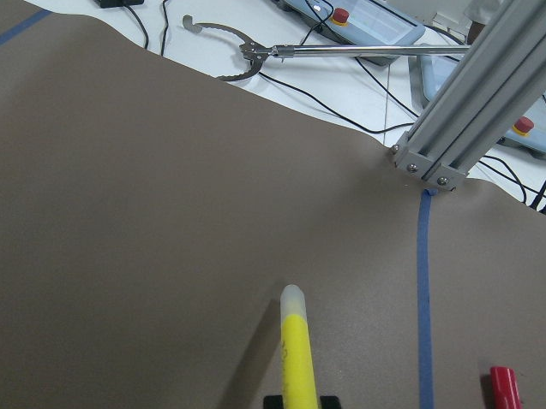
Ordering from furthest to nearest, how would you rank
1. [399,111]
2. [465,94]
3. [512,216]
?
[399,111]
[512,216]
[465,94]

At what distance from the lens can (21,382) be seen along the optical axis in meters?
0.19

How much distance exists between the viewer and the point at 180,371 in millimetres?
217

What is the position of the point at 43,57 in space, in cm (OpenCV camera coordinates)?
(-19.6, -12.5, 33.8)

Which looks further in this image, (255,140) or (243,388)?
(255,140)

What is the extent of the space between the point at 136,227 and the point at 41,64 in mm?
181

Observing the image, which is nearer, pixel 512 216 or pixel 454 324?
pixel 454 324

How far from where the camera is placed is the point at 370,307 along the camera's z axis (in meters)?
0.28

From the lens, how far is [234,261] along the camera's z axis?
10.67 inches

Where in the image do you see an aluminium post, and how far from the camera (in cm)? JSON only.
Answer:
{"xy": [465, 101], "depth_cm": 32.7}

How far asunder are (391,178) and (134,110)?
238 mm

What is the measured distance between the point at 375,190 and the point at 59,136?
0.858 feet

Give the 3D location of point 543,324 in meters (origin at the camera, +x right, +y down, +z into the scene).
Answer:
(0.220, 0.098, 0.321)

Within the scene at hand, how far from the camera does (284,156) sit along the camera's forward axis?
1.161ft

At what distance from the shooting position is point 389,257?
0.32m

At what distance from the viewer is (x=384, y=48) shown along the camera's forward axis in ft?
2.29

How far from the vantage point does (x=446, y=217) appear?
1.200 feet

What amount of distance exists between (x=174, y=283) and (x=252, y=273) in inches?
2.06
